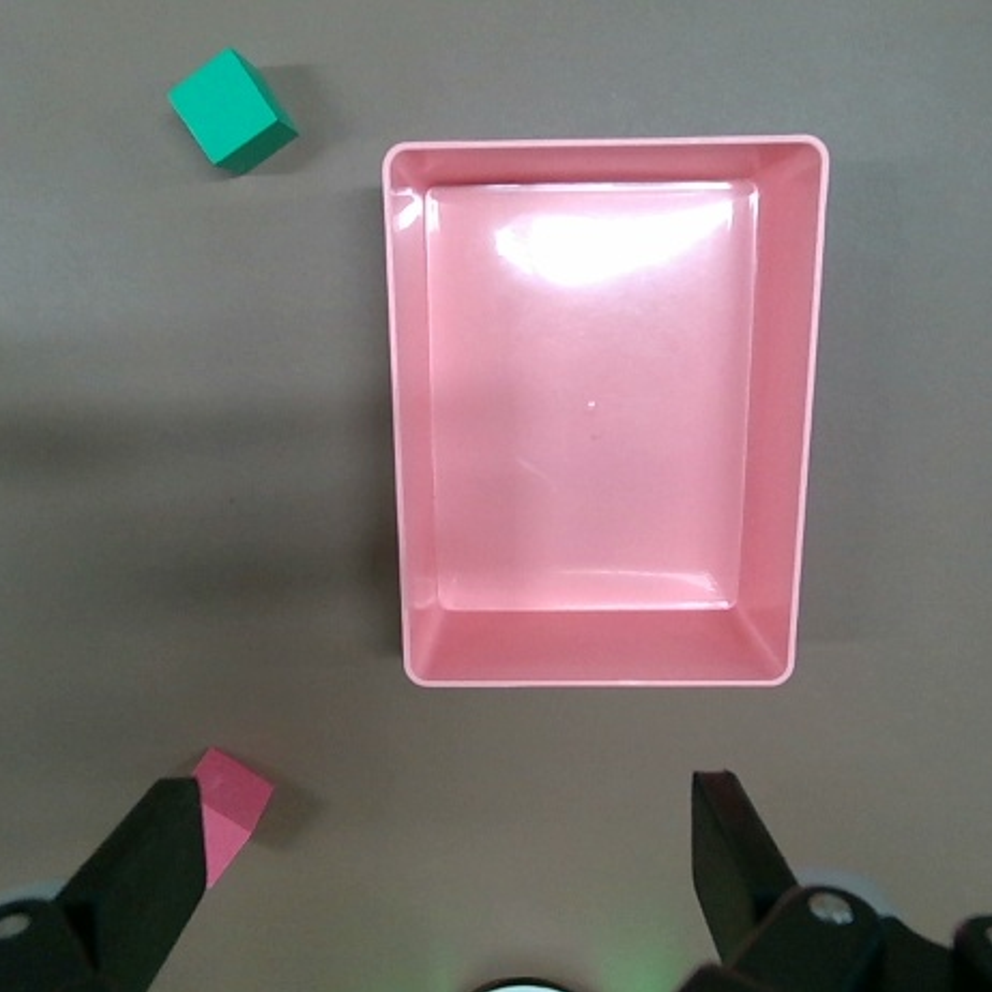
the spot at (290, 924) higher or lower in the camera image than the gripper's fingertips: lower
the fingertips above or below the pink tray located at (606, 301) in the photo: below
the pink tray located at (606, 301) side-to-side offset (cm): 8.4 right
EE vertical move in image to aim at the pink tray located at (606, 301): up
